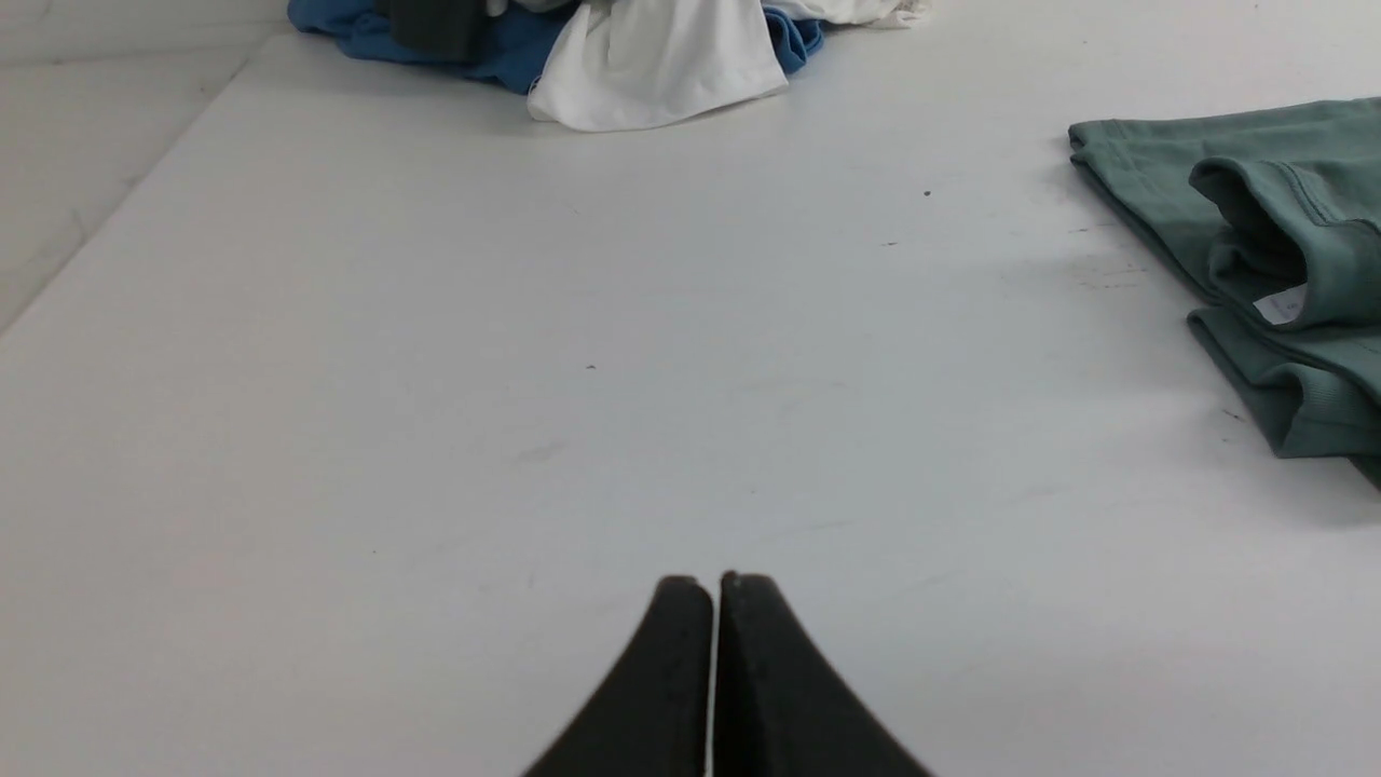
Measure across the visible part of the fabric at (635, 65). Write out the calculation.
Real size ≈ 12.9 cm
Edge pixels: (547, 65), (779, 65)
Apparent size = 779 - 547 = 232 px
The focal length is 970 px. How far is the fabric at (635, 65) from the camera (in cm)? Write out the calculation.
Depth = focal length × real size / apparent size = 970 × 12.9 / 232 = 53.9 cm
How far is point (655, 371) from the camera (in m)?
0.371
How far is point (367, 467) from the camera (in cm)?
34.5
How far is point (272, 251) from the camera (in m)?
0.472
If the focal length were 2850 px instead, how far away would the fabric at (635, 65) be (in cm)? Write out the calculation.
Depth = focal length × real size / apparent size = 2850 × 12.9 / 232 = 158.5 cm
